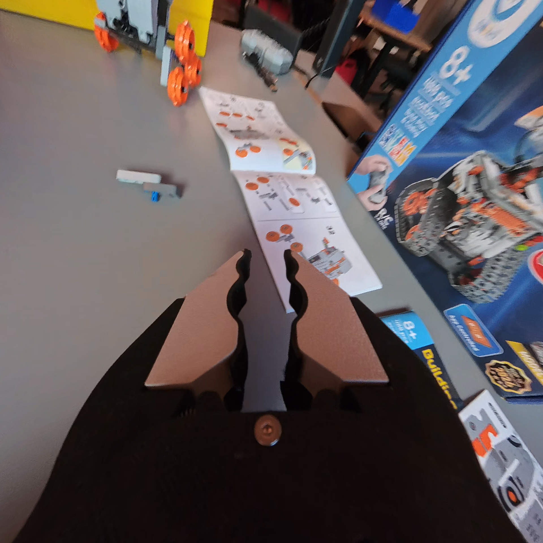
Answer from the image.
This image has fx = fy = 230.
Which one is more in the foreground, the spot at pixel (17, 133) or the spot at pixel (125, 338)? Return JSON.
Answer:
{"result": "spot at pixel (125, 338)"}
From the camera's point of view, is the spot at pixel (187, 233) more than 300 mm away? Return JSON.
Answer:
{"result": false}
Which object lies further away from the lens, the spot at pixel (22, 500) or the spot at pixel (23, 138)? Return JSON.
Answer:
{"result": "spot at pixel (23, 138)"}
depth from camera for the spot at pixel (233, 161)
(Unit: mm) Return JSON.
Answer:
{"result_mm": 273}
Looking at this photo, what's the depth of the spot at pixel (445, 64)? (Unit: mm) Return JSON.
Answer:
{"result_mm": 219}
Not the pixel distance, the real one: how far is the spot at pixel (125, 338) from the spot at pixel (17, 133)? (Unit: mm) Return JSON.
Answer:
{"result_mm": 221}
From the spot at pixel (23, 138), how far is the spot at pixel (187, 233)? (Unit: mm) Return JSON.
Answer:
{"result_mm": 168}
